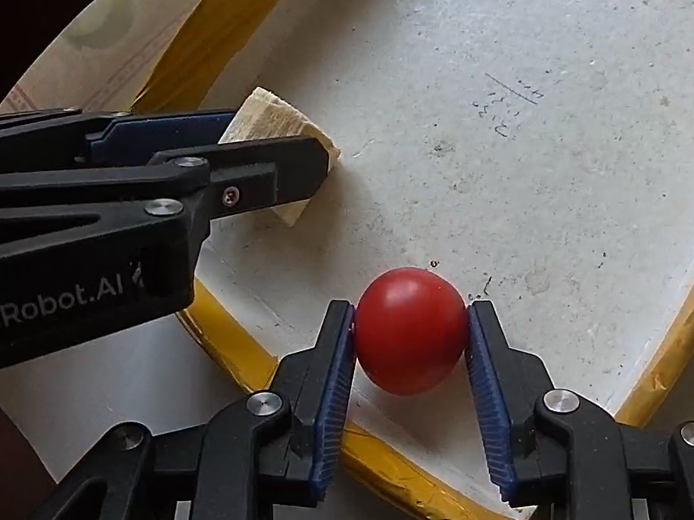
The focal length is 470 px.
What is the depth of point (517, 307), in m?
0.13
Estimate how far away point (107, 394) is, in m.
0.18
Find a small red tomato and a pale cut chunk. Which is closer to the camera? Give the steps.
Small red tomato: pixel (413, 325), depth ≈ 10.4 cm
Pale cut chunk: pixel (266, 116), depth ≈ 13.7 cm
Comparison: 10.4 < 13.7
Closer to the camera: small red tomato
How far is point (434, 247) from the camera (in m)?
0.14
